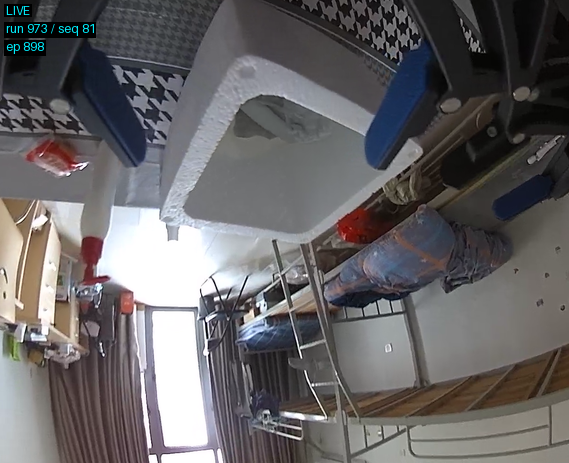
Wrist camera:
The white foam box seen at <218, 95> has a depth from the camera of 14.7 centimetres.
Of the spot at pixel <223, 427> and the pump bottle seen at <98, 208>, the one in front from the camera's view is the pump bottle seen at <98, 208>.
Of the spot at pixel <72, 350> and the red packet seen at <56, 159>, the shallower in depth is the red packet seen at <56, 159>.
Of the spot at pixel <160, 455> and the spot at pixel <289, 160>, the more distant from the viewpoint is the spot at pixel <160, 455>.
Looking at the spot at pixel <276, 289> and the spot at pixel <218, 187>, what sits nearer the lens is the spot at pixel <218, 187>.
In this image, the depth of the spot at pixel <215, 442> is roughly 295.4 centimetres.
